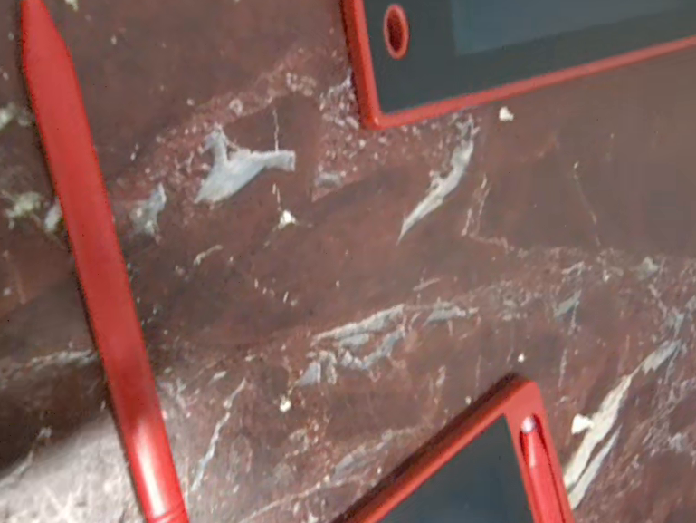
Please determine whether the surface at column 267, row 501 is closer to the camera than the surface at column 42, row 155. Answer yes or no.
No

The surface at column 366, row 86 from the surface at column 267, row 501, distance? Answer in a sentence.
It's about 0.095 metres.

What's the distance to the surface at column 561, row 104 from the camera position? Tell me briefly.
Around 0.196 metres.

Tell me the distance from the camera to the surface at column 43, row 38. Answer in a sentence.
The camera is 0.100 metres from the surface at column 43, row 38.

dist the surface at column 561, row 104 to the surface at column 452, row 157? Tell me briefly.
Roughly 0.045 metres in a straight line.

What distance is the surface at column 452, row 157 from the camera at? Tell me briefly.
About 0.172 metres.

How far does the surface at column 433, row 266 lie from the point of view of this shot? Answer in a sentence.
It's 0.173 metres away.

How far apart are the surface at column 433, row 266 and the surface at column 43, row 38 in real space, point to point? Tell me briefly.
0.112 metres or so.

